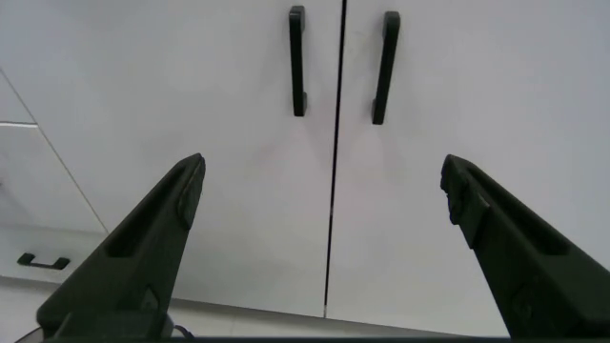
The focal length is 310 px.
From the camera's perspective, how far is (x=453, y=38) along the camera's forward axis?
26.9 cm

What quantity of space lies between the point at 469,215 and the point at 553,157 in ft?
0.970

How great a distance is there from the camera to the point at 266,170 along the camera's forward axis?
1.280 ft

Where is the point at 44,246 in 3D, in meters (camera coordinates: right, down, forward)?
(-0.495, 0.139, 0.583)

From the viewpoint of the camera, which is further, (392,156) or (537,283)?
(392,156)

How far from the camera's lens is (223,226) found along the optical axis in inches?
18.42

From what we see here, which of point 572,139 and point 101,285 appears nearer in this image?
point 101,285

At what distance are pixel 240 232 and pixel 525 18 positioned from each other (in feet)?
1.365

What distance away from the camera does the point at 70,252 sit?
58.4cm

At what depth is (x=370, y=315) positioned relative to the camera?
0.567 metres

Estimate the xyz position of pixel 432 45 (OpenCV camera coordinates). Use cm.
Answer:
(11.5, -11.5, 27.6)

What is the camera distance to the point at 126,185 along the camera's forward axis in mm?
445

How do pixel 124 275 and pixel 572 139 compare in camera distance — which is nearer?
pixel 124 275

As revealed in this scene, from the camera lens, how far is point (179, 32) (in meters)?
0.300

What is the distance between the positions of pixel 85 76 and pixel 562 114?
19.35 inches

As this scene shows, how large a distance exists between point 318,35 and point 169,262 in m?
0.256

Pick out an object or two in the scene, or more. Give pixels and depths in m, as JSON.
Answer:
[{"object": "cabinet doors", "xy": [192, 95], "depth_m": 0.341}]

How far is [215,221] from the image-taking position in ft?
1.523
